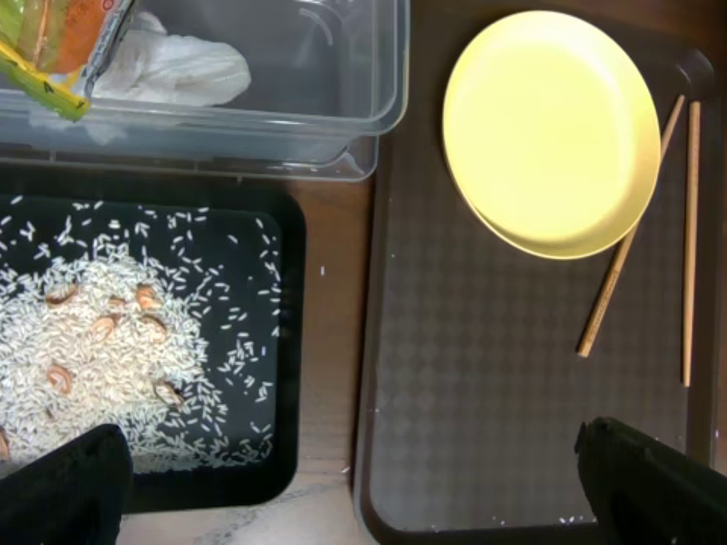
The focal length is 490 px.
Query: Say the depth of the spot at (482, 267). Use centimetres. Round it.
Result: 37 cm.
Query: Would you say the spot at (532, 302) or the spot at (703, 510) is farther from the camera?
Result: The spot at (532, 302).
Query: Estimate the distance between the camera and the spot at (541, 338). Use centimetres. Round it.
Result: 38 cm.
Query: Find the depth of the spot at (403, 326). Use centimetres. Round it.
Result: 35 cm.
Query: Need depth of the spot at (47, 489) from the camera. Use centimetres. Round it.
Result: 7 cm.
